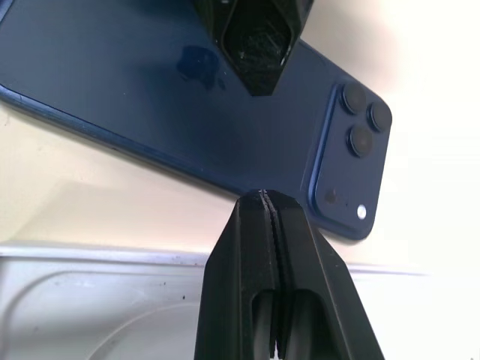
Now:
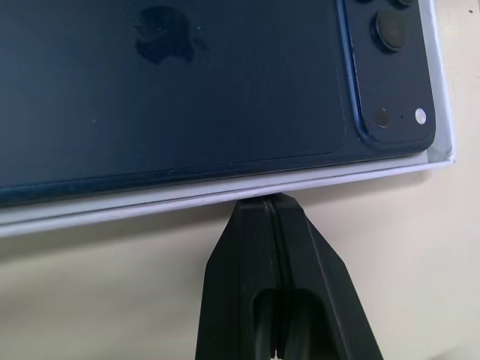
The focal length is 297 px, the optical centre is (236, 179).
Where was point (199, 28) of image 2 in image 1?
moved
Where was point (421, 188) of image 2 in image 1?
out of view
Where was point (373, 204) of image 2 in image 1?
out of view
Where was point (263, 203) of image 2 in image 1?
on the gripper
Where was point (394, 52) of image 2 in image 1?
moved
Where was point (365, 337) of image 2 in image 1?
on the gripper
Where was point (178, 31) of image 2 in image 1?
moved
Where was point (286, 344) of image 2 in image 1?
on the gripper
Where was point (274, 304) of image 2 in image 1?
on the gripper
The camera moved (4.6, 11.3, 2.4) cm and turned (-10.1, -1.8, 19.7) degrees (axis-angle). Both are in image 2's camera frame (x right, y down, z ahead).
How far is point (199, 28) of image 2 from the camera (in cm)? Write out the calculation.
Match in image 1: it moved, so can't triangulate
Estimated depth ≈ 8.3 cm
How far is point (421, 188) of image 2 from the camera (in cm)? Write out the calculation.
Match in image 1: out of view, so can't triangulate
Estimated depth ≈ 13.6 cm
